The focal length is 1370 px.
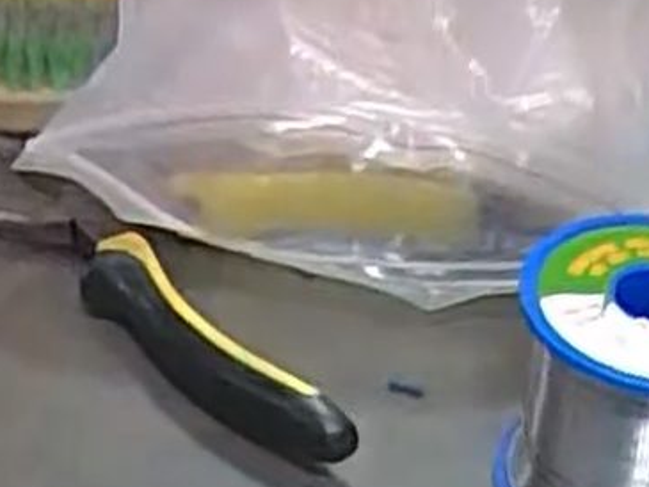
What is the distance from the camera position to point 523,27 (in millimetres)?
411

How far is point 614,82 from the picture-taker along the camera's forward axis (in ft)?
1.324

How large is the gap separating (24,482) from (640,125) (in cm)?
20.3

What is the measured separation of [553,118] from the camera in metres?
0.397

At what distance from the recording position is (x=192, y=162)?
0.427 meters

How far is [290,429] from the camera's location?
0.356 metres

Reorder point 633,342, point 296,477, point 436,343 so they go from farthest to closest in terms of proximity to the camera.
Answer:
point 436,343, point 296,477, point 633,342

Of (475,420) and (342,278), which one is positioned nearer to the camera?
(475,420)

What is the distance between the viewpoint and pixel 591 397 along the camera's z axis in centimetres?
31.4

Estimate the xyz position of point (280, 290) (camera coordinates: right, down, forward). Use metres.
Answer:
(-0.013, 0.014, 0.418)

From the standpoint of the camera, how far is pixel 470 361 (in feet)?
1.288

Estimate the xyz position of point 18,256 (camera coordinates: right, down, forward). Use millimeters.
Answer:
(-96, 4, 436)

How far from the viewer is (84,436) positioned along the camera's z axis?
362mm

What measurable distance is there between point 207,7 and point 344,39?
0.045 metres

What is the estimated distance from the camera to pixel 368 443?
366 mm

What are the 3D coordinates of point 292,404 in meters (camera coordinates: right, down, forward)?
(-0.008, 0.041, 0.353)

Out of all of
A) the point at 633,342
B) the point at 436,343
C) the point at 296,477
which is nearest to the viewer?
the point at 633,342

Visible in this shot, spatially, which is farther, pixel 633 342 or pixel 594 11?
pixel 594 11

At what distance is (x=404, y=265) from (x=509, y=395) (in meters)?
0.052

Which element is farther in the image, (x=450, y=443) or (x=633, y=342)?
(x=450, y=443)

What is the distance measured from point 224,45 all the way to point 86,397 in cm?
10.8

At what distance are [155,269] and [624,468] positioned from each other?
14.6 cm

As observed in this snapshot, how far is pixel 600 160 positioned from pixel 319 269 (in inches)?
3.52
